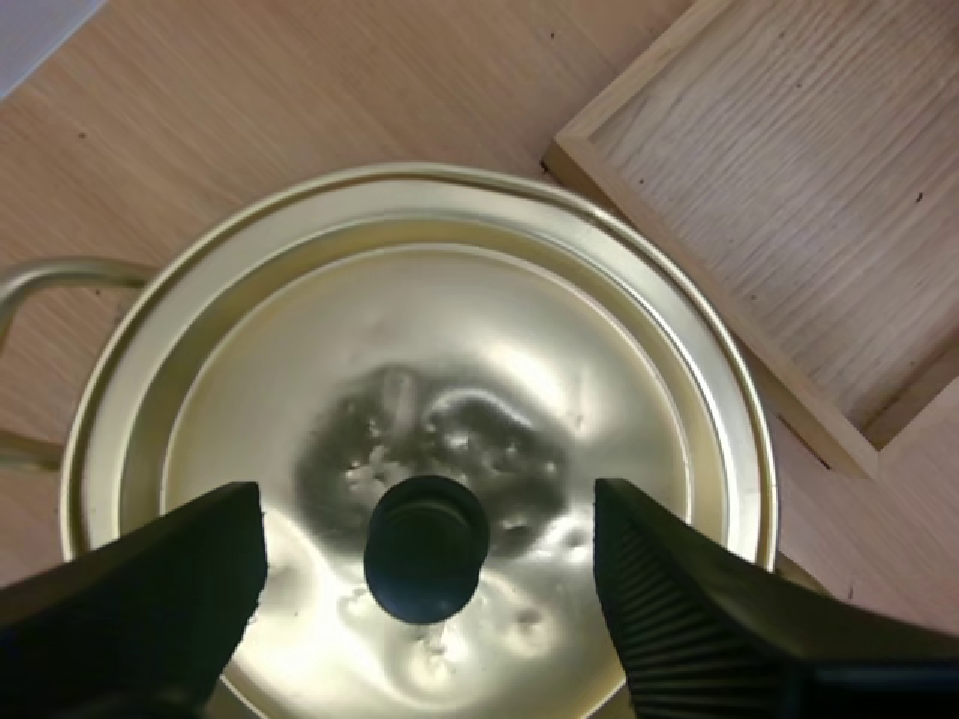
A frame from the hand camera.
vertically in the picture, does the black knob at (x=427, y=539) go down or up to reach the lid at (x=384, y=325)?
Answer:
Up.
For grasp planning: is the width of the black knob at (x=427, y=539) less than 4.1 centimetres? True or false?
Answer:
True.
